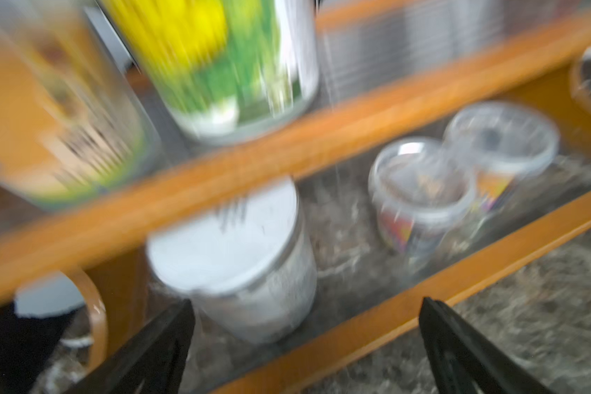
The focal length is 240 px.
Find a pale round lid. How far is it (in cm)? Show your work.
Location: (211, 255)
Edge pixels: (157, 277), (295, 220)
Size in the image = sqrt((295 - 157)^2 + (277 - 220)^2) = 149 px
Physical size ≈ 6.7 cm
Depth = focal length * physical size / size in the image = 240 * 6.7 / 149 = 10.8 cm
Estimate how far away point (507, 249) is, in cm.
18.2
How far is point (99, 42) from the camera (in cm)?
8.4
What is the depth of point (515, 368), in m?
0.061
